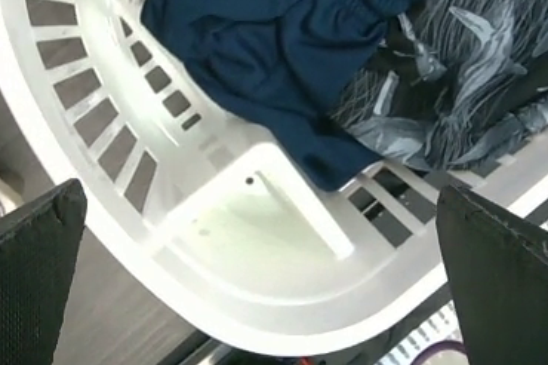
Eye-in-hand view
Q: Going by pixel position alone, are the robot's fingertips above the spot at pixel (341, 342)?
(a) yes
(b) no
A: a
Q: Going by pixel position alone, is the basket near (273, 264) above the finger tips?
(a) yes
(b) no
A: b
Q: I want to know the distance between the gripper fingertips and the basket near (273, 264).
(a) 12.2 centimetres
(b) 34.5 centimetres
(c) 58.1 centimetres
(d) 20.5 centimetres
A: d
